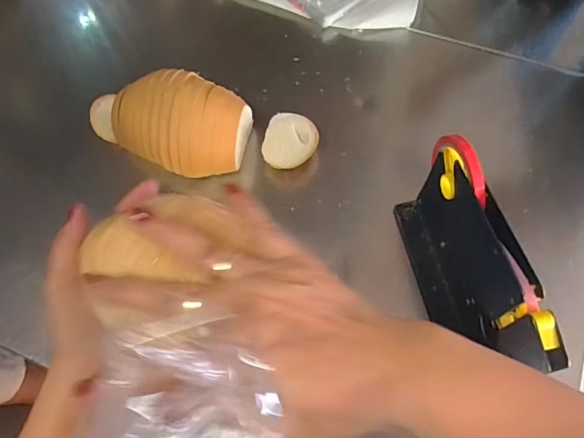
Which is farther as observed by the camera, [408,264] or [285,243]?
[408,264]

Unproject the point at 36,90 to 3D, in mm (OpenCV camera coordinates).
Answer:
(-636, -321, 1122)

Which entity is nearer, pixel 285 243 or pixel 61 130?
pixel 285 243

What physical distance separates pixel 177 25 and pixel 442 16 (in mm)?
1043

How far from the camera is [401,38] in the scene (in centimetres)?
65.7

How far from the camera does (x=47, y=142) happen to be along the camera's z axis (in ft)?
3.946

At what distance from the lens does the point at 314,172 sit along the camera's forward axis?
0.569m

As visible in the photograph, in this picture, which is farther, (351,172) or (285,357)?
(351,172)

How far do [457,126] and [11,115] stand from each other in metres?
1.018

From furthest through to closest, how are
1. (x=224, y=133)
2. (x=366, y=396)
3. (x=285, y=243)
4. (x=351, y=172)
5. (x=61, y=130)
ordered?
(x=61, y=130)
(x=351, y=172)
(x=224, y=133)
(x=285, y=243)
(x=366, y=396)

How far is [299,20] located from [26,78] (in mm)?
771

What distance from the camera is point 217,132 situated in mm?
509

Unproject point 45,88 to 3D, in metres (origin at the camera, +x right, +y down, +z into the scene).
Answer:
(-0.627, -0.331, 1.147)

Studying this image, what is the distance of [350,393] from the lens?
0.190m

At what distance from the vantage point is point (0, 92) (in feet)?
3.395

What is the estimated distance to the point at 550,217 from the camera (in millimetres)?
527

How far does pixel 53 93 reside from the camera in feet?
3.843

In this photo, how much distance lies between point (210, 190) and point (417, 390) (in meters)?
0.418

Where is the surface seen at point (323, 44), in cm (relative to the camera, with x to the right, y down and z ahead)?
(4.6, -25.3, 65.4)

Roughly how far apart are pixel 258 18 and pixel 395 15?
0.201 metres

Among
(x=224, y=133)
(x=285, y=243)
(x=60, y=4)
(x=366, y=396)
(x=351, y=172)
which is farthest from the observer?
(x=60, y=4)

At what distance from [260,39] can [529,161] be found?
1.319 ft

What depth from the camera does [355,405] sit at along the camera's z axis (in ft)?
0.619
